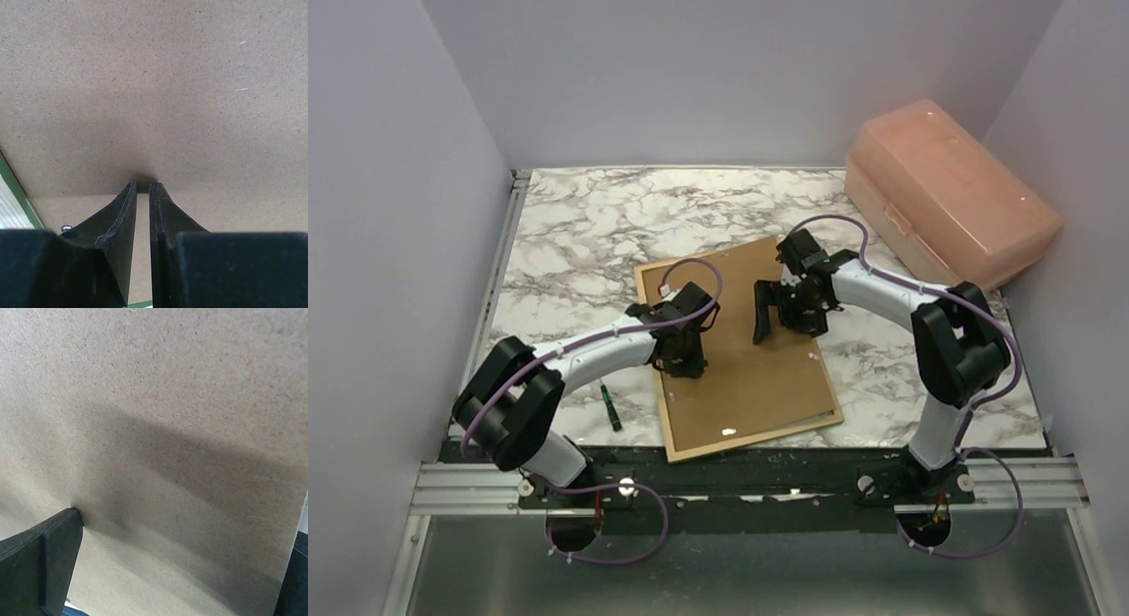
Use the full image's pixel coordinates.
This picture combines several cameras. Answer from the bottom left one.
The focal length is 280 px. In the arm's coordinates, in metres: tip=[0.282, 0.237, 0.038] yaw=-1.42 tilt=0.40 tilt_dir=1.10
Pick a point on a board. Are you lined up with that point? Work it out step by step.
Board: at (157, 413)
Spot straight below the gripper: (161, 513)
Gap right in the picture ≈ 0.012 m
Gap up in the picture ≈ 0.072 m
Picture right, in the arm's axes = (cos(yaw), sin(yaw)) = (cos(-1.42), sin(-1.42)) = (0.150, -0.989)
Picture up, in the arm's axes = (-sin(yaw), cos(yaw)) = (0.989, 0.150)
Move = gap right × picture right + gap up × picture up = 0.012 × (0.150, -0.989) + 0.072 × (0.989, 0.150) = (0.073, -0.001) m
Goal = tip + move = (0.282, 0.237) + (0.073, -0.001) = (0.355, 0.236) m
Distance to move = √(0.073² + (-0.001)²) = 0.073 m
Lined up (within 0.02 m)? 0.073 ≥ 0.02, so no
